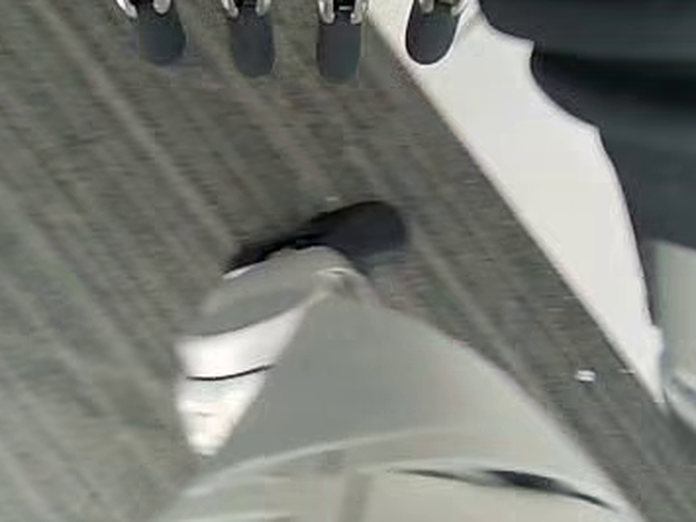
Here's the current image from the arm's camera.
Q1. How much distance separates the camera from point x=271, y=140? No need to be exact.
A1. It's about 604 mm away.

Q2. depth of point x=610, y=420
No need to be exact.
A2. 650 mm or so.

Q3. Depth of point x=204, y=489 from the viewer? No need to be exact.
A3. 135 mm, roughly.

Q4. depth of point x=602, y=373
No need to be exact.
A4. Around 647 mm.

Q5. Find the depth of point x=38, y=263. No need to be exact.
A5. I'd estimate 595 mm.

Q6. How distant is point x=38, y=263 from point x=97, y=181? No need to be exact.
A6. About 98 mm.

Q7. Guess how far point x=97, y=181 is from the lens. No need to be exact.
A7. Around 594 mm.

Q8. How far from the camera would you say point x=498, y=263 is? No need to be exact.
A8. Point x=498, y=263 sits about 631 mm away.

